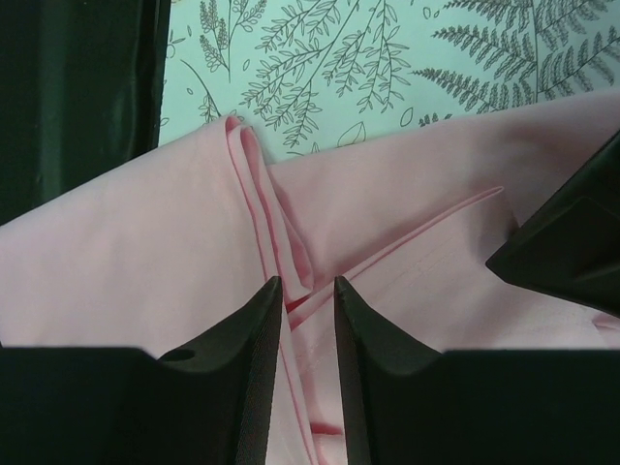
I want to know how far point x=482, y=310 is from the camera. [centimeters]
17.9 centimeters
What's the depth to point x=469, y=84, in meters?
0.169 meters
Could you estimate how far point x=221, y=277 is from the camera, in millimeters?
205 millimeters
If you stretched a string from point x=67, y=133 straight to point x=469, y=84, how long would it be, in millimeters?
220 millimeters
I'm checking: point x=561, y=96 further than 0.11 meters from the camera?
Yes
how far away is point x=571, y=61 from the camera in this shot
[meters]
0.160 meters
